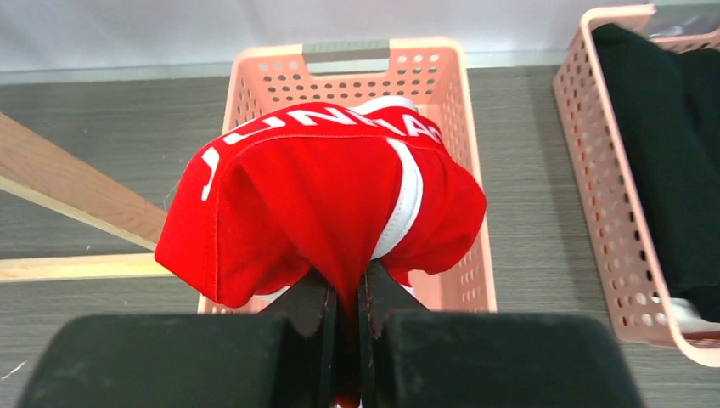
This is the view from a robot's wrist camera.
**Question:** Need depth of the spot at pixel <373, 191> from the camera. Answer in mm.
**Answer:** That's 105 millimeters.

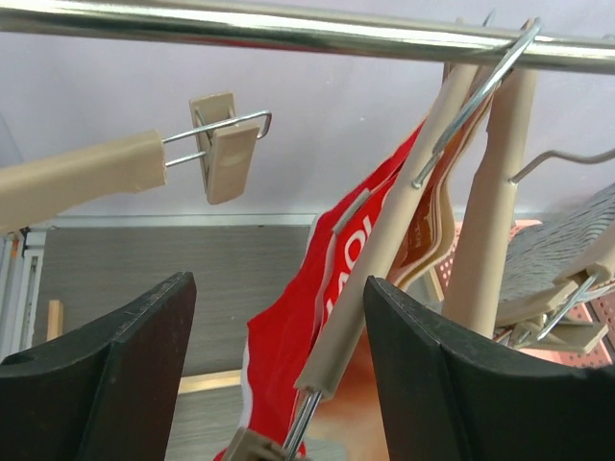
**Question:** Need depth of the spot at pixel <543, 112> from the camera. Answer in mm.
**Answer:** That's 623 millimeters.

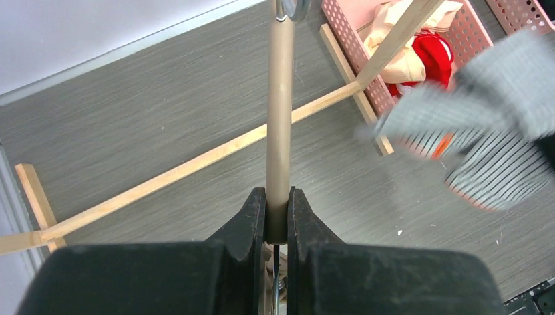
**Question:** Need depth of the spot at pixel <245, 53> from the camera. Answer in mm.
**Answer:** That's 554 millimeters.

